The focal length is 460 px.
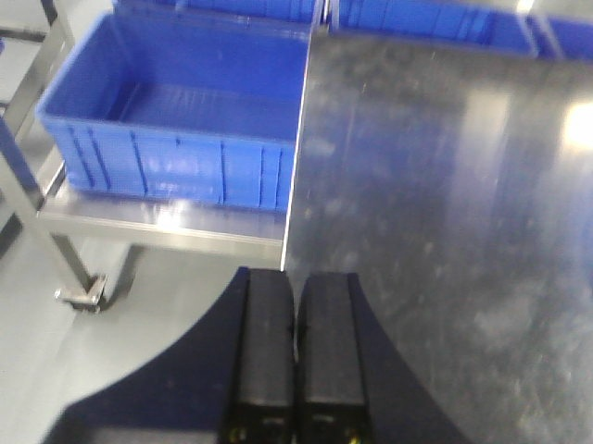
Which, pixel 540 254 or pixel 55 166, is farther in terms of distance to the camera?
pixel 55 166

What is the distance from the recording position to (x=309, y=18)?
1152 millimetres

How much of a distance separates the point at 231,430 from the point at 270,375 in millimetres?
14

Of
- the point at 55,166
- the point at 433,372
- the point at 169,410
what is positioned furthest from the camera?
the point at 55,166

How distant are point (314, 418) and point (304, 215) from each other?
24.0 cm

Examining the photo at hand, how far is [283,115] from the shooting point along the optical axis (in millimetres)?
999

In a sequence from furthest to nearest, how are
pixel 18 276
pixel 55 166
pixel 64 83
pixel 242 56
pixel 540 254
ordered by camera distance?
pixel 18 276 > pixel 242 56 > pixel 55 166 > pixel 64 83 > pixel 540 254

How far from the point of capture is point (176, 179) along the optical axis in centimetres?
79.1

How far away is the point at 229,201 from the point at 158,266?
19.76 inches

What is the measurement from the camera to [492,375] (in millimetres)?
248

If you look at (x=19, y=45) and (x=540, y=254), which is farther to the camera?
(x=19, y=45)

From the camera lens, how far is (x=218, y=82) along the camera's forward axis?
3.321 feet

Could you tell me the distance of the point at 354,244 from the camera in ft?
0.990

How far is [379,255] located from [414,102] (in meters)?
0.171

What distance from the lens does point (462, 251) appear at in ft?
0.995

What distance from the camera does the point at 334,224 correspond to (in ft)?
1.025

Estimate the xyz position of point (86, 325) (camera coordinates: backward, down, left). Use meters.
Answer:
(-1.105, 0.301, 0.479)

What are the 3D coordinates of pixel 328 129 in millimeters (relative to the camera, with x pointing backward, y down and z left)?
(-375, -57, -34)

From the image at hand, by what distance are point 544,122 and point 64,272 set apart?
91.9cm

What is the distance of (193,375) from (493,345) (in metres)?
0.232

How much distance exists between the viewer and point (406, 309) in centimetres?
27.1

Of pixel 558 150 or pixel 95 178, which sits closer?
pixel 558 150

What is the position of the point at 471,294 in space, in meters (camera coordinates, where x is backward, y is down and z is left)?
(-0.282, 0.058, -0.112)
